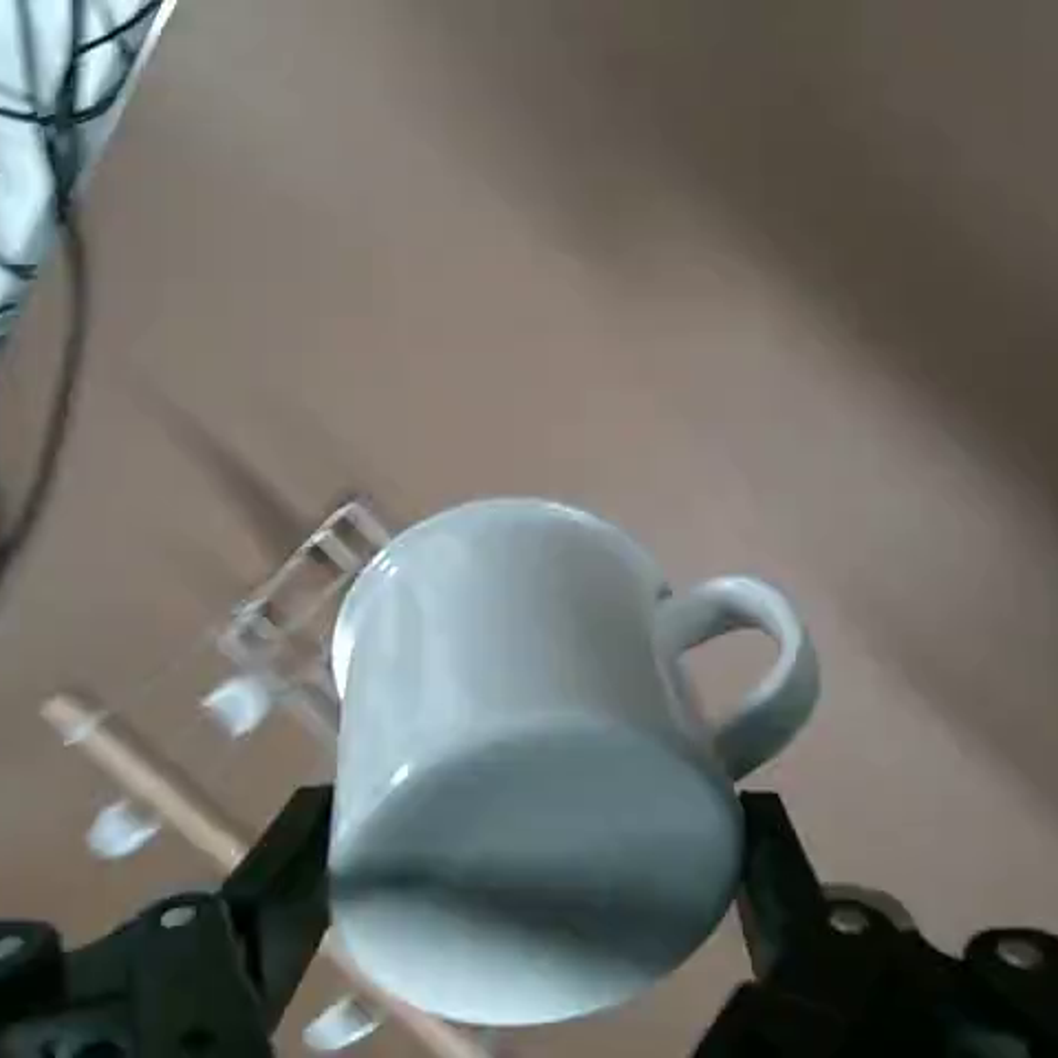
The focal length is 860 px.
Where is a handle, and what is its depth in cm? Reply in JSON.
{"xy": [728, 605], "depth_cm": 15.2}
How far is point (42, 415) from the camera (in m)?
0.510
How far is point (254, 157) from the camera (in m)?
0.428
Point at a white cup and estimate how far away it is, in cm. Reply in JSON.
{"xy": [536, 838], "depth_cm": 12.1}
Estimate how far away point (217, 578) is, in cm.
52.6
